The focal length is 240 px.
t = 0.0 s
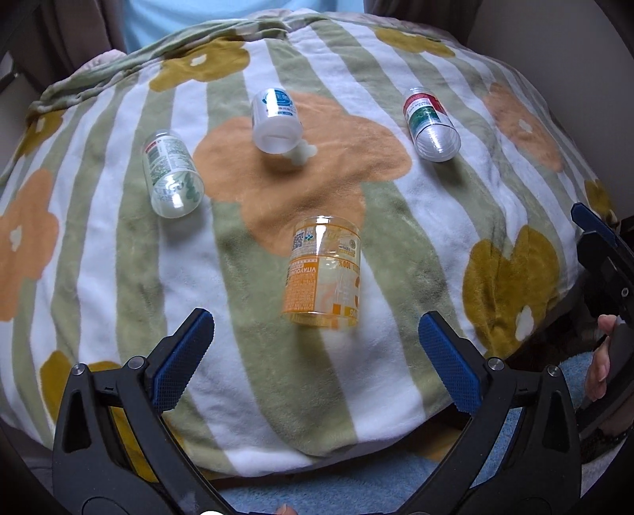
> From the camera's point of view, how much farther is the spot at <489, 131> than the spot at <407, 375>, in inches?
5.6
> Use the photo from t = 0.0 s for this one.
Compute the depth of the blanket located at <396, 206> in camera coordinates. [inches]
10.1
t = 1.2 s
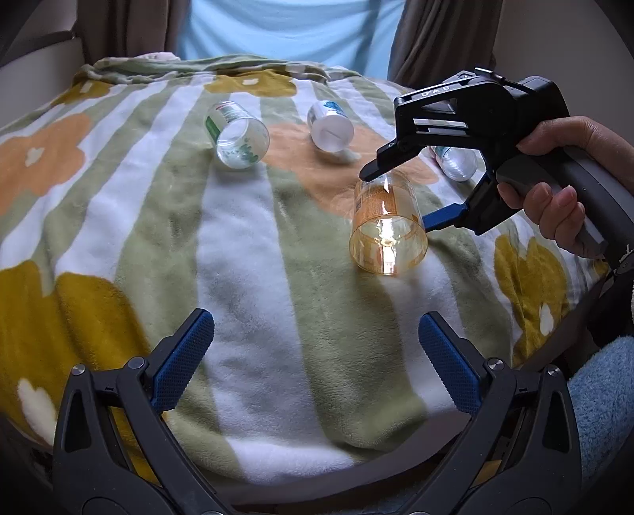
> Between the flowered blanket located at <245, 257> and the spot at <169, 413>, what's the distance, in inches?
4.8
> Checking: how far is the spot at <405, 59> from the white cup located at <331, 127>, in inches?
40.3
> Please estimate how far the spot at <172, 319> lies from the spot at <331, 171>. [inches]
9.3
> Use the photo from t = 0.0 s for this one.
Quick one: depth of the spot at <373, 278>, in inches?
8.7
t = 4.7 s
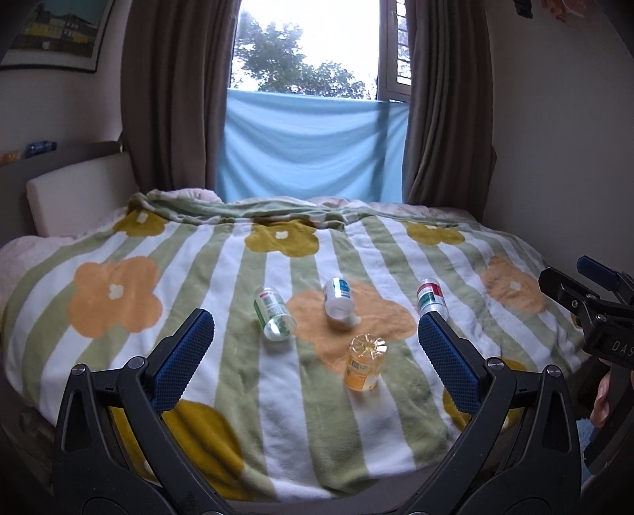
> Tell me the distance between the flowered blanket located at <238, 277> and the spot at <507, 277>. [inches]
32.0
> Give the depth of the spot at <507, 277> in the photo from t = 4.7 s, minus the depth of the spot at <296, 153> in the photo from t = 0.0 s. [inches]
12.3
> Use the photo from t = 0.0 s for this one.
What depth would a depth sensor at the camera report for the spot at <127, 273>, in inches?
8.2
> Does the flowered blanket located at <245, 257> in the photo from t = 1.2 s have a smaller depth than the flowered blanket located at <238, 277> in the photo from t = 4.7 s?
Yep
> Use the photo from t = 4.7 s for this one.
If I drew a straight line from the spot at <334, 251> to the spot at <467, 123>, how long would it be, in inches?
44.7
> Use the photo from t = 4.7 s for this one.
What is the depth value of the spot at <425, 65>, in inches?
37.4
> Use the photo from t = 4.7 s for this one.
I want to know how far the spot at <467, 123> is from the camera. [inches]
43.0
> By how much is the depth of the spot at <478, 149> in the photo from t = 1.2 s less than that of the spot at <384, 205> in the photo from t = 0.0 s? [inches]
4.7
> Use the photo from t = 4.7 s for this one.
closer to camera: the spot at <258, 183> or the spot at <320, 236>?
spot at <320, 236>
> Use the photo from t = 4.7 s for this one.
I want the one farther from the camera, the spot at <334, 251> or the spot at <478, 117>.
spot at <478, 117>
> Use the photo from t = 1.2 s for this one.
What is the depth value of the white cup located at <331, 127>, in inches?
12.1
